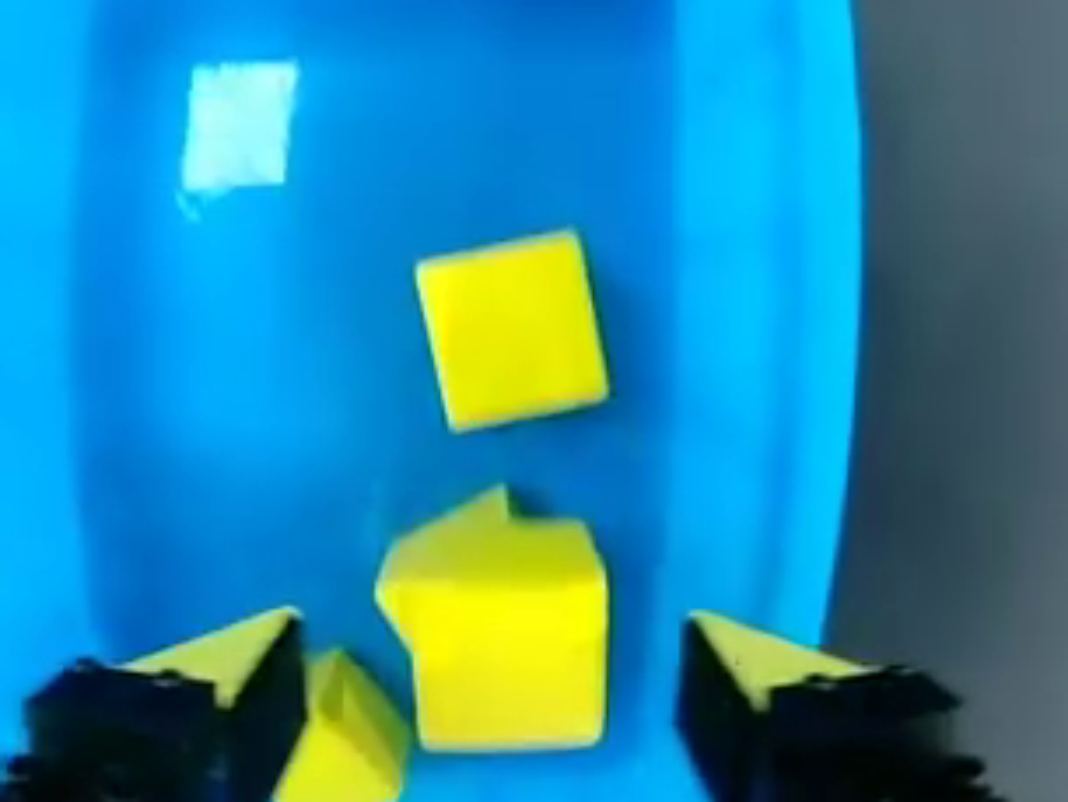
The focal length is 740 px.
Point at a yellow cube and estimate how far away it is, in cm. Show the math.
Location: (505, 309)
Endpoints: (495, 247), (530, 415)
Span in the image = sqrt((530 - 495)^2 + (415 - 247)^2) = 172 px
Real span: about 3.4 cm
Distance from the camera = focal length * real span / span in the image = 740 * 3.4 / 172 = 14.6 cm
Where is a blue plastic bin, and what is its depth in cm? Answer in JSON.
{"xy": [250, 33], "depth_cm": 15.9}
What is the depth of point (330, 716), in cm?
14.0
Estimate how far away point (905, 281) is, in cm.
16.2
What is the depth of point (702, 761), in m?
0.089
